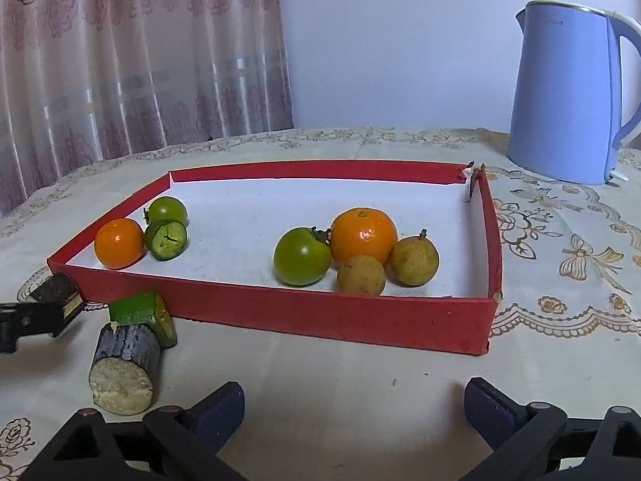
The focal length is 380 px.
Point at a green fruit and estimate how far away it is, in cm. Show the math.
Position in the image: (301, 258)
Edges: (273, 256), (331, 256)
Size in pixels = 331 - 273 = 58 px
Physical size ~ 3.3 cm
Depth = focal length * physical size / size in pixels = 380 * 3.3 / 58 = 21.6 cm
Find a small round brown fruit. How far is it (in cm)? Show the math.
Position in the image: (362, 273)
Edges: (337, 272), (385, 276)
Size in pixels = sqrt((385 - 337)**2 + (276 - 272)**2) = 48 px
Physical size ~ 2.5 cm
Depth = focal length * physical size / size in pixels = 380 * 2.5 / 48 = 19.8 cm
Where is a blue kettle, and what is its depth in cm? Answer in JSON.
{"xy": [565, 133], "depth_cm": 35.6}
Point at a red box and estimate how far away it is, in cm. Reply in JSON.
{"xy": [452, 208], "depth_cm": 29.6}
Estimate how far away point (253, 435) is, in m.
0.142
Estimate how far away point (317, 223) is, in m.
0.285
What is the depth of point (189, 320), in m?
0.201
